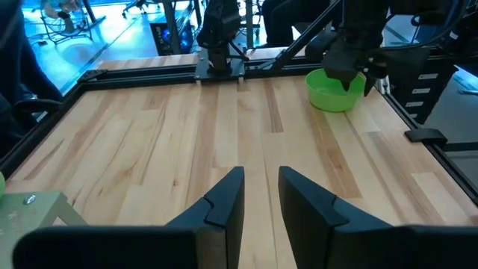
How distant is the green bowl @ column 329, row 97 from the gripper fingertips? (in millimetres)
About 403 millimetres

